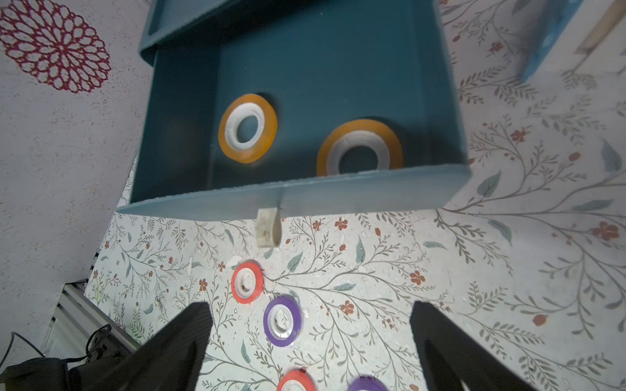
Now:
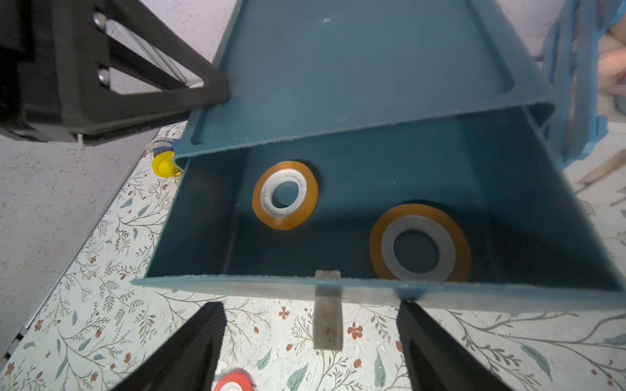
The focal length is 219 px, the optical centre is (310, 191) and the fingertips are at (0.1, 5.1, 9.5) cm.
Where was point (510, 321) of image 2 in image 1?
[481, 201]
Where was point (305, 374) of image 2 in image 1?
[301, 259]
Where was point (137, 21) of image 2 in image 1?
out of view
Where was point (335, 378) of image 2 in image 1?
[324, 259]
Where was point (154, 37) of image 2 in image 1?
out of view
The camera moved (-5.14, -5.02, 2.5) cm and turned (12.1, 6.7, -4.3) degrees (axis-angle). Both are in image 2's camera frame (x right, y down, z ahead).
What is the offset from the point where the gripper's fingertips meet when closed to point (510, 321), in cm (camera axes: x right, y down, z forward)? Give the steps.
In image 1: (481, 201)
Lens distortion: small
Corrected for the turn = (481, 201) rotated by (-12.1, -6.7, 4.3) degrees = (446, 257)
Shift in x = 446 - 510 = -64 px
Pixels from centre = 446 - 310 = 136 px
Depth = (focal length * move right - pixels from centre * move ahead) / shift = (219 * (-5.14) - 136 * 2.5) / (-64) = (-1125.66 - 340) / (-64) = -1465.66 / (-64) = 22.9 cm
Right of the camera: about 20.9 cm
Down from the camera: about 12.7 cm
From the fingertips = (right, down, depth) - fingertips = (20.9, 12.7, 22.9) - (0.1, 5.1, 9.5) = (20.8, 7.6, 13.4) cm
Between the fingers? no
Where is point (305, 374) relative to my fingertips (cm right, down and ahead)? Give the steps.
In image 1: (301, 259)
Lens distortion: small, but non-square pixels can throw off triangulation
Estimated depth: about 25.7 cm
Right of the camera: about -0.5 cm
Down from the camera: about 20.1 cm
From the fingertips = (right, down, depth) - fingertips = (-0.5, 20.1, 25.7) - (0.1, 5.1, 9.5) = (-0.6, 15.0, 16.2) cm
Between the fingers? no
